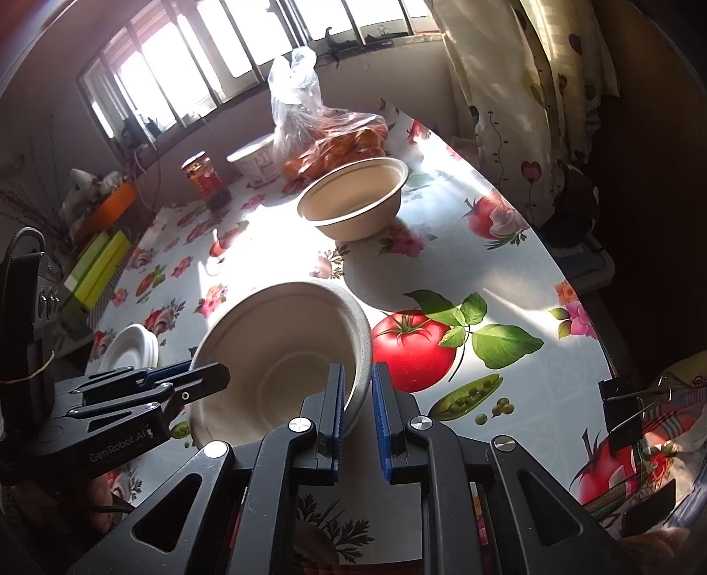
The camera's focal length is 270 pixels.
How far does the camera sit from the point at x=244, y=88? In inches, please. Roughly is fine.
21 in
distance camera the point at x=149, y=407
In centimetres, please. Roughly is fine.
9 cm
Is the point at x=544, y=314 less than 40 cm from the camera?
Yes
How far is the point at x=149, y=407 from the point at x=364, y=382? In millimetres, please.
105 mm
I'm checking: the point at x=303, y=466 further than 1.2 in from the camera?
Yes
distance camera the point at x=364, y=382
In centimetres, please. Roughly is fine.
12 cm
